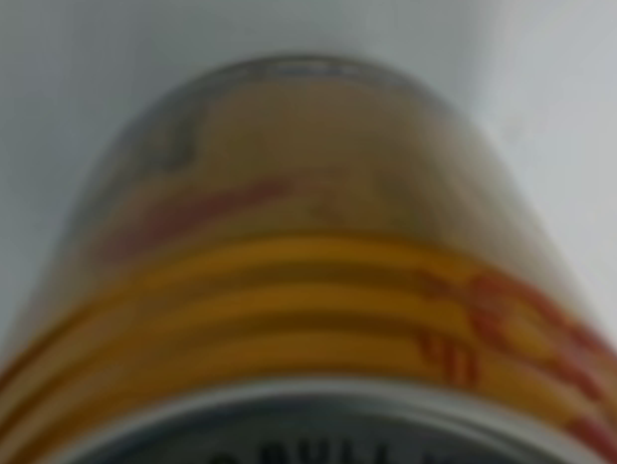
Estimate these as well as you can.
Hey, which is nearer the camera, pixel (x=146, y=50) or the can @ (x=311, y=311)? In the depth comparison of pixel (x=146, y=50) and the can @ (x=311, y=311), the closer one is the can @ (x=311, y=311).
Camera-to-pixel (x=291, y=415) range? The scene depth at pixel (x=291, y=415) is 76mm.
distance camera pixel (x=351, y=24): Relative to the camera, pixel (x=351, y=24) sits at a depth of 197mm.
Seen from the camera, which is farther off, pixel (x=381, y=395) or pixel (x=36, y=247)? Comparing how far pixel (x=381, y=395) and pixel (x=36, y=247) are from the camera, the farther is pixel (x=36, y=247).
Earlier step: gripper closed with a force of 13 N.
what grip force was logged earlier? 13 N
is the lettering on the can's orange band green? No, the markings on the orange band are red.
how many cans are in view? just one
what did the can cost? can't tell from a photo
